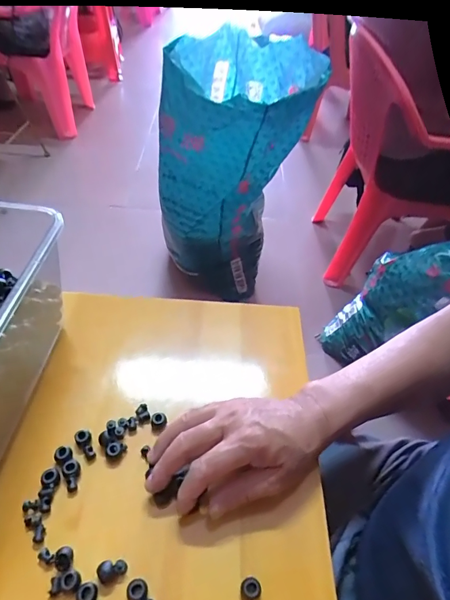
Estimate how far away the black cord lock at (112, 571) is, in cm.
31.4
